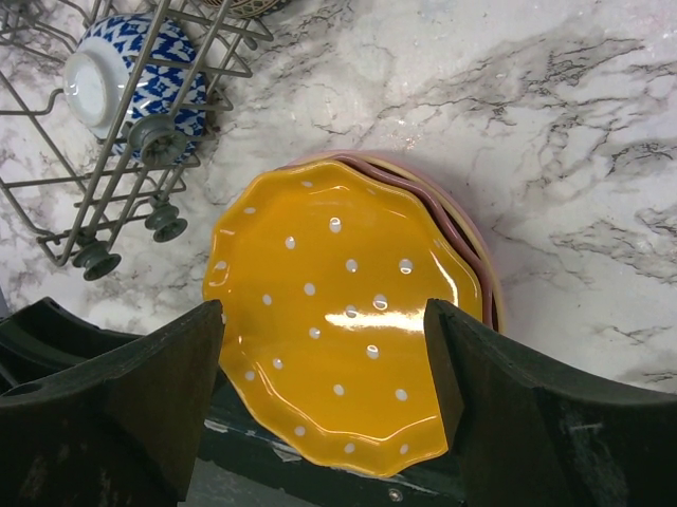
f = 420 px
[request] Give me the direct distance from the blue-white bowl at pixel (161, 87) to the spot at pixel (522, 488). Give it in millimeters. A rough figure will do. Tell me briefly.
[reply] Around 306 millimeters, point to point.
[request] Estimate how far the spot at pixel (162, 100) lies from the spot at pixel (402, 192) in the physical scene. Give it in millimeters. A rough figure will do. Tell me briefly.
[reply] roughly 190 millimeters
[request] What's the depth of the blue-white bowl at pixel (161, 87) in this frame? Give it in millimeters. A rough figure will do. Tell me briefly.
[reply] Somewhere near 284 millimeters.
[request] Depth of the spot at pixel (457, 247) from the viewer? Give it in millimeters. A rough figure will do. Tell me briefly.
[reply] About 208 millimeters.
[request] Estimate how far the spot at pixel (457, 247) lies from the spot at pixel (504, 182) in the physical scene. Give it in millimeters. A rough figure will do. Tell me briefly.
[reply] Just about 58 millimeters.
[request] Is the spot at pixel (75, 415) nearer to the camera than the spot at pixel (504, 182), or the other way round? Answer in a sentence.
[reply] The spot at pixel (75, 415) is nearer the lens.
